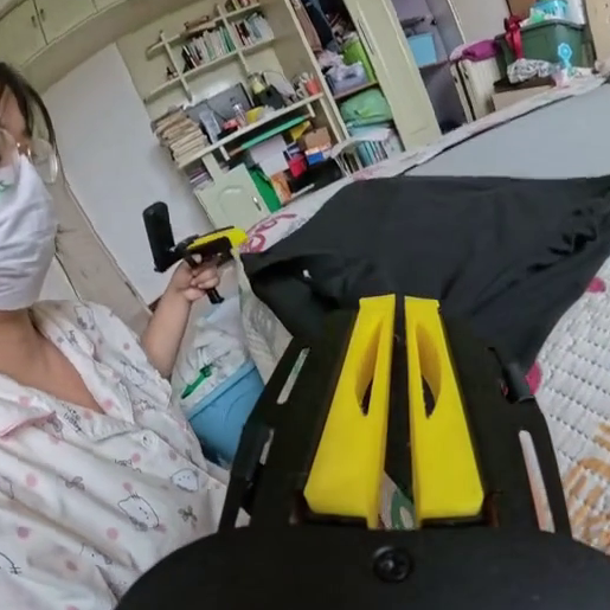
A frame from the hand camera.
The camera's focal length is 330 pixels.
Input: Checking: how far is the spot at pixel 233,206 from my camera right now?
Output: approximately 3.01 m
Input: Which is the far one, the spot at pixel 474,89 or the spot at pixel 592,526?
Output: the spot at pixel 474,89
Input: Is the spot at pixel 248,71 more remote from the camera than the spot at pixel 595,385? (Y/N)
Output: Y
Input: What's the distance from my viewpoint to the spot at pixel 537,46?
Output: approximately 1.59 m
